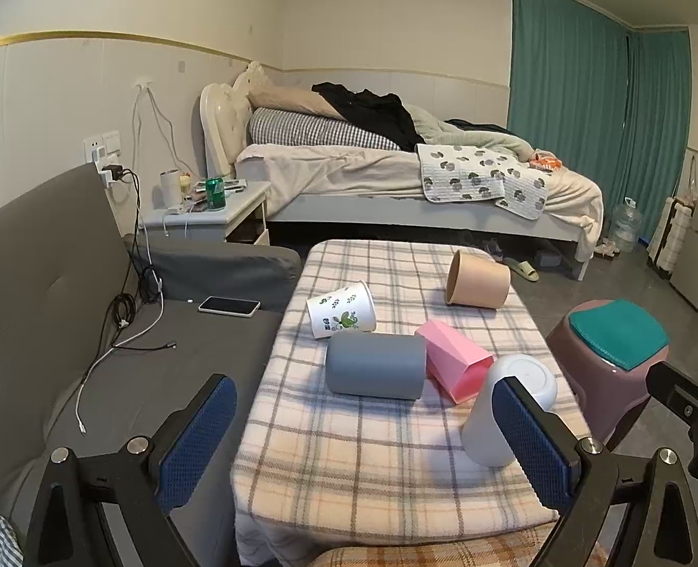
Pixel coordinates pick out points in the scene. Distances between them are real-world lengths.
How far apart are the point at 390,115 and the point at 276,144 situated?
608 mm

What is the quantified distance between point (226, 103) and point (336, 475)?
1620 mm

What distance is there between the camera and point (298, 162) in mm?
1385

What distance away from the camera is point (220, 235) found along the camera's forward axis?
980mm

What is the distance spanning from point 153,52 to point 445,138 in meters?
1.57

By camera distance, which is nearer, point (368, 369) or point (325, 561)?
point (325, 561)

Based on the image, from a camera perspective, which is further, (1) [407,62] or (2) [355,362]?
(1) [407,62]

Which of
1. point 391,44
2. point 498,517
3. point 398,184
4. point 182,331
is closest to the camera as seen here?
point 498,517

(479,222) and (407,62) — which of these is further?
(407,62)

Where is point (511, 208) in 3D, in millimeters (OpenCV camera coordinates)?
(776, -362, 1358)

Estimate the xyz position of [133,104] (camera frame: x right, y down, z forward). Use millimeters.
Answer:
(-766, -627, 798)

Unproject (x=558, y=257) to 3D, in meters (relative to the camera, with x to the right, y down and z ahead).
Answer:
(1.287, -0.169, 1.658)

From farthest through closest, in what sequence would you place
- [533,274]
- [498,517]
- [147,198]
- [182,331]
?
[533,274] → [147,198] → [182,331] → [498,517]

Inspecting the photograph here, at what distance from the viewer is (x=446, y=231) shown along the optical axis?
1653 millimetres

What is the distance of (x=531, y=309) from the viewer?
131.0 centimetres

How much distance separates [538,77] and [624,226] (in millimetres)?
1594

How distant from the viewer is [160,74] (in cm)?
89.1

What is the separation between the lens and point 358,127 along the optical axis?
4.806 feet

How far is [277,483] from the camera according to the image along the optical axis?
24.4cm

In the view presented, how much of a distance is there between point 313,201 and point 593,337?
1257 mm

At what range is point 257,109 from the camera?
154.8 cm

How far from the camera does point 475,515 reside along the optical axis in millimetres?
206

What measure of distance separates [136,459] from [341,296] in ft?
1.15
